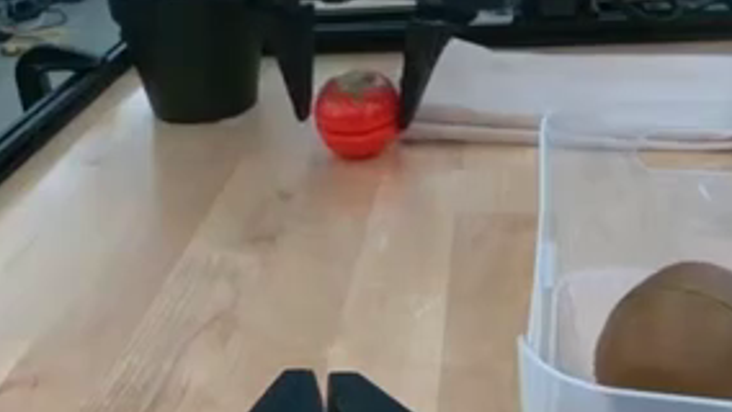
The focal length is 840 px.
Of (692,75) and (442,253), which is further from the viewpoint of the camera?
(692,75)

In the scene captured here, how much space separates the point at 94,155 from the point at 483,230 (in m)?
0.278

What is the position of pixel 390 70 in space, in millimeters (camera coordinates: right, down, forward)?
(17, -106, 678)

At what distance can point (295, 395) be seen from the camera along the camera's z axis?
0.096 meters

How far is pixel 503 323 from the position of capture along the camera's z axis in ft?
1.223

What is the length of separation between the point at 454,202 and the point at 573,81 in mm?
163

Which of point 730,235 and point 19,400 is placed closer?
point 19,400

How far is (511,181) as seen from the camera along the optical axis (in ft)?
1.615

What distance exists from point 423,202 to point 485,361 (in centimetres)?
14.4

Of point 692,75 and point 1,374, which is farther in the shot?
point 692,75

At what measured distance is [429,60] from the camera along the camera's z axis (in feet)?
1.617

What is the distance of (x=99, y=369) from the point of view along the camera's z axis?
353 millimetres

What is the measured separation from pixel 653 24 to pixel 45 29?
367.1 cm

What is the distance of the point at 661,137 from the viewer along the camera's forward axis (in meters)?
0.517

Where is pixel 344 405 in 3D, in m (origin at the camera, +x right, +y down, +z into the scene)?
(-0.003, 0.023, 0.093)

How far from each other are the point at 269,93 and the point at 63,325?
11.97 inches

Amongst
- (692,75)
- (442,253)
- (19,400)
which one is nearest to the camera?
(19,400)

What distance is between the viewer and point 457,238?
17.28 inches

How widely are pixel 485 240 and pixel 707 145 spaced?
0.162m

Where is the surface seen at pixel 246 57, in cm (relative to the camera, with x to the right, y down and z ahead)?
(-8.7, -10.5, 59.9)

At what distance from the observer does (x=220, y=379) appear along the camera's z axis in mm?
344

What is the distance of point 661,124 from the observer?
52.1 cm

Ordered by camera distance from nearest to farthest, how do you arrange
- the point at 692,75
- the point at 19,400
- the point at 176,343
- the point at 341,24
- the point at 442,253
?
the point at 19,400 < the point at 176,343 < the point at 442,253 < the point at 692,75 < the point at 341,24
